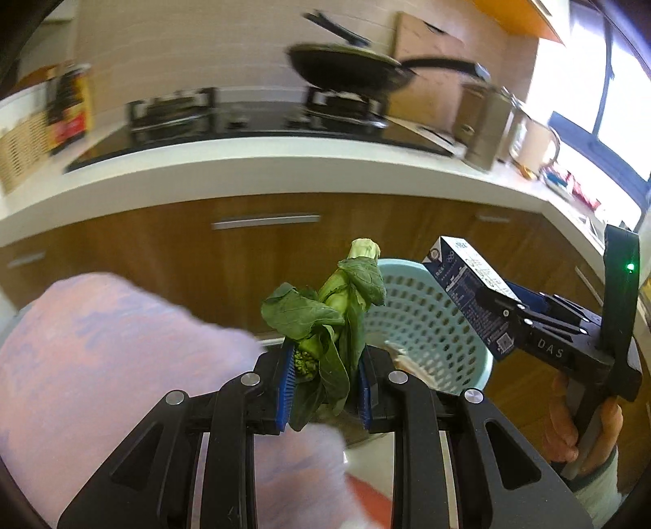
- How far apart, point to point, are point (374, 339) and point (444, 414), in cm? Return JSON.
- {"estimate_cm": 47.7}
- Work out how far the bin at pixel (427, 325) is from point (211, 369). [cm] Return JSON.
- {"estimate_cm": 39.8}
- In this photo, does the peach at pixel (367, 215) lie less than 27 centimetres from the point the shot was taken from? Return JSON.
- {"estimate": null}
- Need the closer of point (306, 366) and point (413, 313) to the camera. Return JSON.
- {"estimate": "point (306, 366)"}
